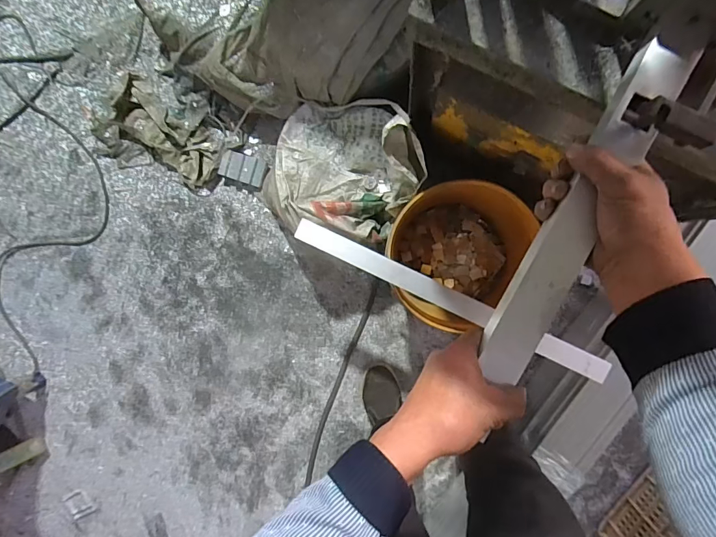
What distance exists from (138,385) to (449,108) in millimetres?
1124

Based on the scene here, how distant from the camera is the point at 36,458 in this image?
4.002ft

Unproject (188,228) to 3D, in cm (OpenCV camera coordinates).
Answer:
(-48.2, -11.3, 119.7)

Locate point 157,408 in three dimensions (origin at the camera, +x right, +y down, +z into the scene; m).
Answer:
(-0.581, 0.406, 1.224)

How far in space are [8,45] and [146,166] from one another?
53.0 centimetres

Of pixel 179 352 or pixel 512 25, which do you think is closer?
pixel 512 25

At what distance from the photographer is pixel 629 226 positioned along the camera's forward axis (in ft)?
1.087

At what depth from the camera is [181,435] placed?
3.987 feet

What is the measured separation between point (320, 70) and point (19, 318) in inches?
43.85

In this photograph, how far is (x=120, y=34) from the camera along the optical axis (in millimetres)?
1160

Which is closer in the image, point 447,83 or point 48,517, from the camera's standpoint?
point 447,83

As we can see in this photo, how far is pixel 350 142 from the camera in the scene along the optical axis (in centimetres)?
93.1

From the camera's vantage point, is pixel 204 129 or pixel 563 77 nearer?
pixel 563 77

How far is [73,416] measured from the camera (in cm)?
122.7

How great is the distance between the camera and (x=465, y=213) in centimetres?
106.7

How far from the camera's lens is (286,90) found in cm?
103.0

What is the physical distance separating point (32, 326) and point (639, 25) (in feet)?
4.953

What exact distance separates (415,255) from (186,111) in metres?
0.718

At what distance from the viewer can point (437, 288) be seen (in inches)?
30.96

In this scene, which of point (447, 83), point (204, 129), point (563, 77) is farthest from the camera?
point (204, 129)

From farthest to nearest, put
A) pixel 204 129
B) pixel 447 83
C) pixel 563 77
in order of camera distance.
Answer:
pixel 204 129
pixel 447 83
pixel 563 77

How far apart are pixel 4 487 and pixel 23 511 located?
0.308 feet

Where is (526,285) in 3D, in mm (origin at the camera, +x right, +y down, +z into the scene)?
(149, 15, 374)
